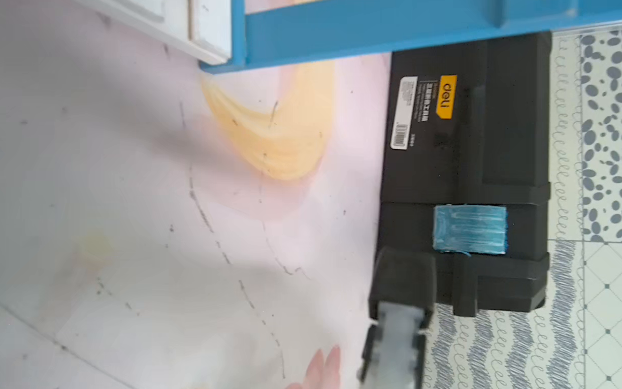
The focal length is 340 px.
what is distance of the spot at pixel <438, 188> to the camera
35.9 centimeters
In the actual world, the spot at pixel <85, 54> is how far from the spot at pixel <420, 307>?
12.7 centimeters
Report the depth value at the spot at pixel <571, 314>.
42.6 centimeters
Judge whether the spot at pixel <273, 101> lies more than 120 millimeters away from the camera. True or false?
true
